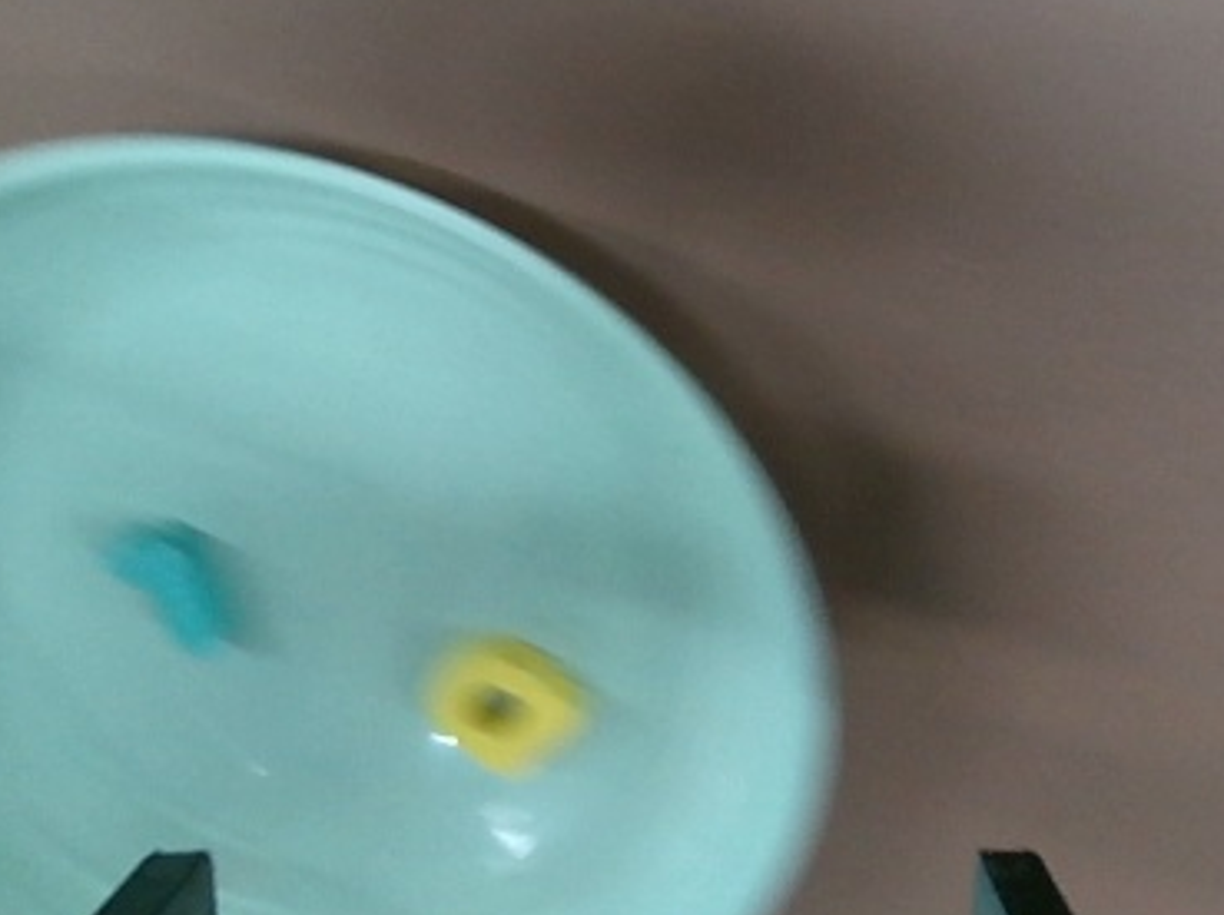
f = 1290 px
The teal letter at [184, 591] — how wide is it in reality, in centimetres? 1.4 cm
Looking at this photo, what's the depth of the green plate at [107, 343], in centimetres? 22.4 cm
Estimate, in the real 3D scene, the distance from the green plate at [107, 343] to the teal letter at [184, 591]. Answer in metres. 0.049 m
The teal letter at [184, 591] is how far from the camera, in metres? 0.238 m
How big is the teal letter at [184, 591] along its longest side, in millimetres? 28 mm
